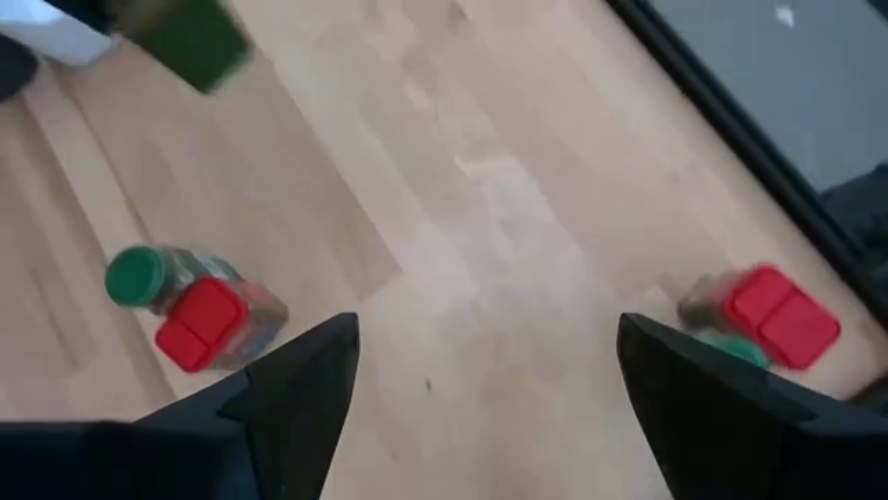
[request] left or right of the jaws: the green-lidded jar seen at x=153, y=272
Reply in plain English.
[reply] From the hand's current position, the green-lidded jar seen at x=153, y=272 is to the left.
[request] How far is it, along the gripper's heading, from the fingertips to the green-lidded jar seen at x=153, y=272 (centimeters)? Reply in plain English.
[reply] Only counting the approach direction, the green-lidded jar seen at x=153, y=272 is forward of the fingertip plane by 18.9 cm.
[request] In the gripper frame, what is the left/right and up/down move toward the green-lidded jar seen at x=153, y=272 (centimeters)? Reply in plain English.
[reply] Aligning the claw with the green-lidded jar seen at x=153, y=272 in gripper coordinates takes 21.3 cm left and 6.6 cm down.
